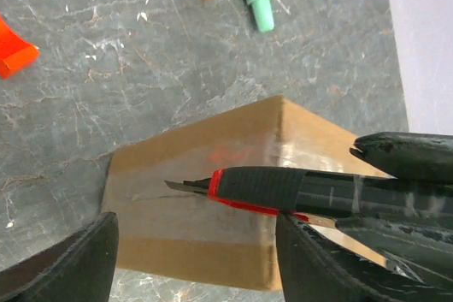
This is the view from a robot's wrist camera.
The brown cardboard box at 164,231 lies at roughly 22.4 cm from the camera.
